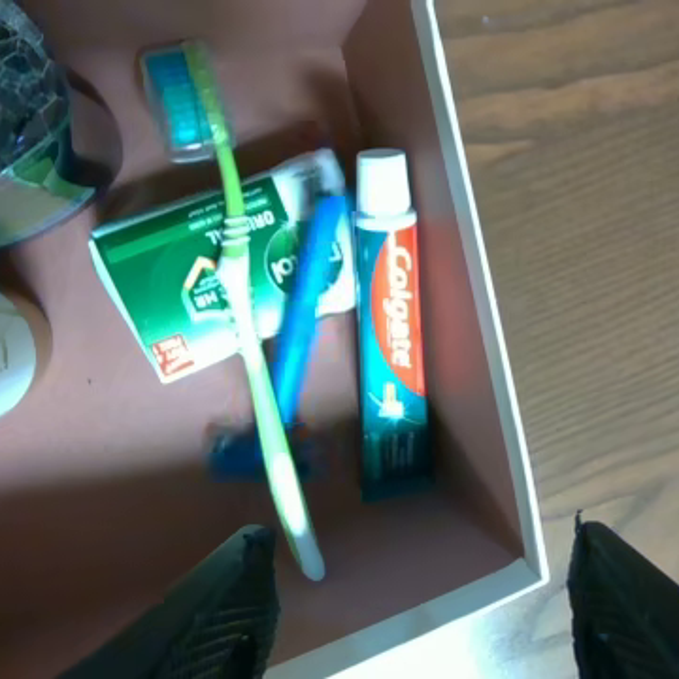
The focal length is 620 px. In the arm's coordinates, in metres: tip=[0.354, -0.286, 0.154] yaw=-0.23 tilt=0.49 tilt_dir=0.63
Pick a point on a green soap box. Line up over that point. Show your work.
Green soap box: at (189, 283)
Where the gripper would land: (286, 398)
Gap right in the image ≈ -0.032 m
Gap up in the image ≈ 0.042 m
Image right, in the arm's axes = (cos(yaw), sin(yaw)) = (cos(-0.23), sin(-0.23)) = (0.974, -0.228)
Image up, in the arm's axes = (-sin(yaw), cos(yaw)) = (0.228, 0.974)
Move = gap right * image right + gap up * image up = -0.032 * (0.974, -0.228) + 0.042 * (0.228, 0.974) = (-0.022, 0.048) m
Target = tip + move = (0.354, -0.286) + (-0.022, 0.048) = (0.332, -0.238) m
Distance to move = sqrt((-0.022)^2 + 0.048^2) = 0.053 m
Lined up to begin with (within 0.02 m)? 0.053 >= 0.02, so no
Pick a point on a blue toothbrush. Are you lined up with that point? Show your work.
Blue toothbrush: at (297, 323)
Where the gripper would land: (286, 398)
Gap right in the image ≈ 0.003 m
Gap up in the image ≈ 0.027 m
Image right, in the arm's axes = (cos(yaw), sin(yaw)) = (cos(-0.23), sin(-0.23)) = (0.974, -0.228)
Image up, in the arm's axes = (-sin(yaw), cos(yaw)) = (0.228, 0.974)
Move = gap right * image right + gap up * image up = 0.003 * (0.974, -0.228) + 0.027 * (0.228, 0.974) = (0.009, 0.026) m
Target = tip + move = (0.354, -0.286) + (0.009, 0.026) = (0.363, -0.260) m
Distance to move = sqrt(0.009^2 + 0.026^2) = 0.028 m
Lined up (within 0.02 m)? 0.028 >= 0.02, so no
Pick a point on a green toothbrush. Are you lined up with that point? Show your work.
Green toothbrush: at (255, 359)
Where the gripper would land: (286, 398)
Gap right in the image ≈ -0.012 m
Gap up in the image ≈ 0.017 m
Image right, in the arm's axes = (cos(yaw), sin(yaw)) = (cos(-0.23), sin(-0.23)) = (0.974, -0.228)
Image up, in the arm's axes = (-sin(yaw), cos(yaw)) = (0.228, 0.974)
Move = gap right * image right + gap up * image up = -0.012 * (0.974, -0.228) + 0.017 * (0.228, 0.974) = (-0.008, 0.019) m
Target = tip + move = (0.354, -0.286) + (-0.008, 0.019) = (0.346, -0.267) m
Distance to move = sqrt((-0.008)^2 + 0.019^2) = 0.021 m
Lined up (within 0.02 m)? 0.021 >= 0.02, so no
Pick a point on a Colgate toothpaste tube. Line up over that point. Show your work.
Colgate toothpaste tube: at (389, 323)
Where the gripper would land: (286, 398)
Gap right in the image ≈ 0.035 m
Gap up in the image ≈ 0.028 m
Image right, in the arm's axes = (cos(yaw), sin(yaw)) = (cos(-0.23), sin(-0.23)) = (0.974, -0.228)
Image up, in the arm's axes = (-sin(yaw), cos(yaw)) = (0.228, 0.974)
Move = gap right * image right + gap up * image up = 0.035 * (0.974, -0.228) + 0.028 * (0.228, 0.974) = (0.040, 0.019) m
Target = tip + move = (0.354, -0.286) + (0.040, 0.019) = (0.394, -0.267) m
Distance to move = sqrt(0.040^2 + 0.019^2) = 0.044 m
Lined up to begin with (within 0.02 m)? 0.044 >= 0.02, so no
